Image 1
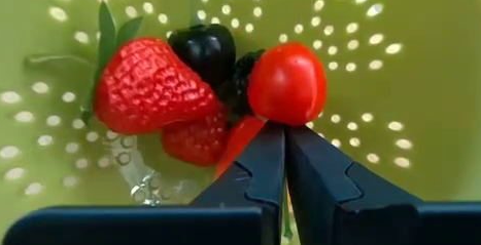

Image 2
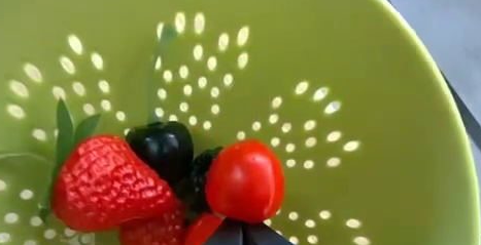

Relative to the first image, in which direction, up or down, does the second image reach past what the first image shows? up
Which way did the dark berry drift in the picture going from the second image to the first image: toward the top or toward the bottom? toward the top
